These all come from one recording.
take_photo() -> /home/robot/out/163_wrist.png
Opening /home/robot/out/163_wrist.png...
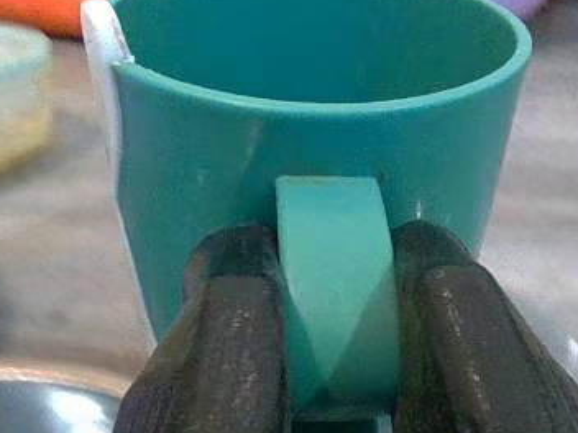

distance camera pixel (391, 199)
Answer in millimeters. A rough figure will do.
~100mm
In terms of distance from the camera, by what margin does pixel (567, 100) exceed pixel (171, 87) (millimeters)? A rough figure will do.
~251mm
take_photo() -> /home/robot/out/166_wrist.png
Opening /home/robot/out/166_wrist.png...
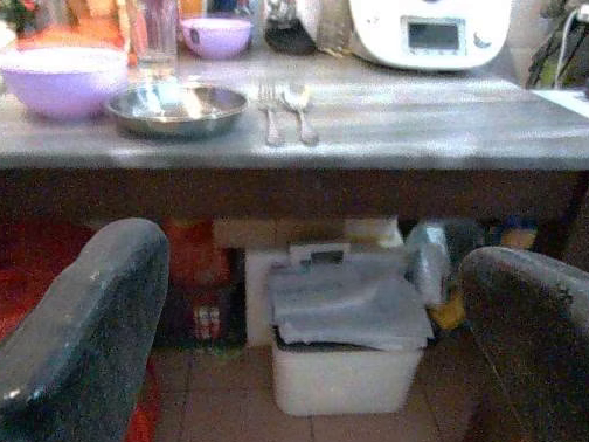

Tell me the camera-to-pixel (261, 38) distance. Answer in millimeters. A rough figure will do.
~1046mm
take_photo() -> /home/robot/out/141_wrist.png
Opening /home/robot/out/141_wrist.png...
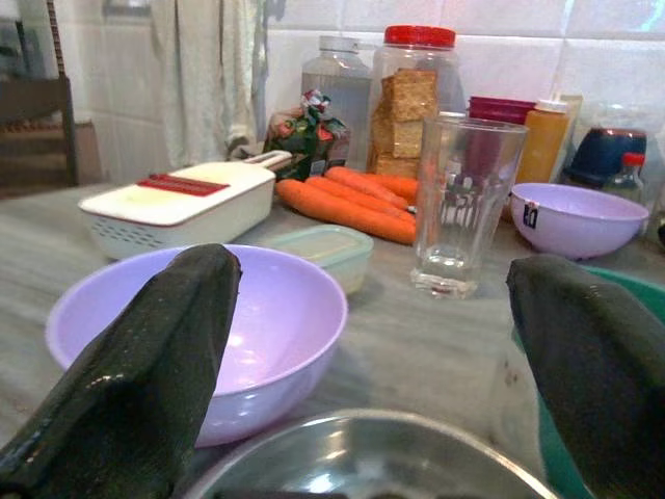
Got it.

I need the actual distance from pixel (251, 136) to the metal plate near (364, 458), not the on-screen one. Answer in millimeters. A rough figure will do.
~779mm
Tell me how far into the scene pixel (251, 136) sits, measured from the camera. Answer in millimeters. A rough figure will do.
~868mm
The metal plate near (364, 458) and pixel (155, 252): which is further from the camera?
pixel (155, 252)
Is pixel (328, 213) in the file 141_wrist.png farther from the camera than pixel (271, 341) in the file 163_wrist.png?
yes
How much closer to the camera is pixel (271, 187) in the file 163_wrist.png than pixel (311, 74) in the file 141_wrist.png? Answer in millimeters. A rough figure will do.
611mm
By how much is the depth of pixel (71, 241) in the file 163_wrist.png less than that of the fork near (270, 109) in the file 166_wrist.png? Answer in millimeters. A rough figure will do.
366mm
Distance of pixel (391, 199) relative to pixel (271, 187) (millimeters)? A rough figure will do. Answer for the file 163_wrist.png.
~18mm
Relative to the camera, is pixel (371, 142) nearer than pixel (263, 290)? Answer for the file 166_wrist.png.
yes
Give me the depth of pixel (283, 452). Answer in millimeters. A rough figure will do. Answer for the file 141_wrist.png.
~172mm
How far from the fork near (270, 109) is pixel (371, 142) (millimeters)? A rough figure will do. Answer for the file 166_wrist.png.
~154mm
